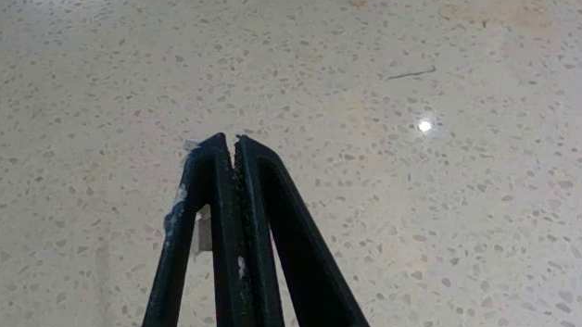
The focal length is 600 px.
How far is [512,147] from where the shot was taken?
286 mm

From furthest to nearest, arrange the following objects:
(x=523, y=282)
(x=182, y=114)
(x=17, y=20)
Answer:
(x=17, y=20) → (x=182, y=114) → (x=523, y=282)

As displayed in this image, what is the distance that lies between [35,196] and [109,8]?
0.130 m

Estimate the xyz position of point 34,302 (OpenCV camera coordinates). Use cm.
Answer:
(-10.0, 5.5, 22.0)

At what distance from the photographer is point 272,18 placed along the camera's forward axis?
0.331 m

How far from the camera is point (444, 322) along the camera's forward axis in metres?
0.231

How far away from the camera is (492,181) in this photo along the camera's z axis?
27.4 centimetres

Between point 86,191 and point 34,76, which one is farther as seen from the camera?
point 34,76

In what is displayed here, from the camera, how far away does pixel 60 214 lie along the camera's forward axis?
24.4 centimetres

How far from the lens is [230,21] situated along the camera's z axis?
32.7 centimetres

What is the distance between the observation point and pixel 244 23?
0.327 m

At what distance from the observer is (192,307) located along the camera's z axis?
0.740 feet

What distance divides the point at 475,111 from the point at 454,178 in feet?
0.137

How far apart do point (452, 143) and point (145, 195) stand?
138mm

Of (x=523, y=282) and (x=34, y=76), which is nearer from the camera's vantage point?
(x=523, y=282)

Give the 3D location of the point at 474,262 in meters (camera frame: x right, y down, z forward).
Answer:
(0.069, 0.039, 0.248)

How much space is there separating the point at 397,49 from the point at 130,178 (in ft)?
0.500

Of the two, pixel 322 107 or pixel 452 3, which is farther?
pixel 452 3

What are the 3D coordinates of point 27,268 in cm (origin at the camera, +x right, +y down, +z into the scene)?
(-10.7, 4.3, 22.8)

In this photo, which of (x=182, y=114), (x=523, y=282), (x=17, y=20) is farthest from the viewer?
(x=17, y=20)

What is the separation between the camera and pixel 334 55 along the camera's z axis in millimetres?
316

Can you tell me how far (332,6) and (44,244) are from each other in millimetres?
201

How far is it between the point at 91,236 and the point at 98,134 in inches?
2.18
